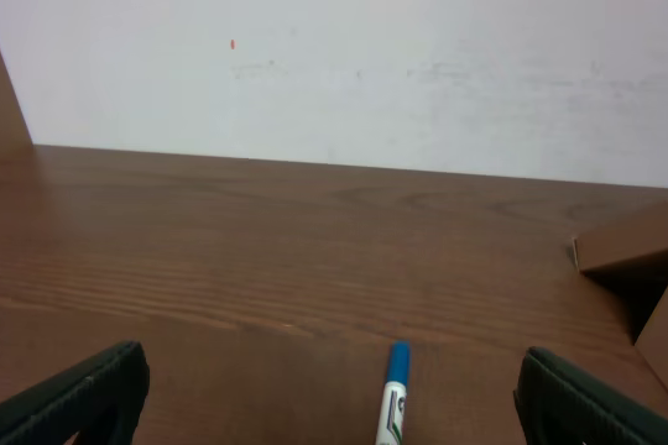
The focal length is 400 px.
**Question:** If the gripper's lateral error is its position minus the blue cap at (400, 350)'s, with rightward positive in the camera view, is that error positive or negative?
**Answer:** negative

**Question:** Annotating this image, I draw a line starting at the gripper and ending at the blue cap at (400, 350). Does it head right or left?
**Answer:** right

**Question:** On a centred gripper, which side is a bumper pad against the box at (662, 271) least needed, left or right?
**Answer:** left

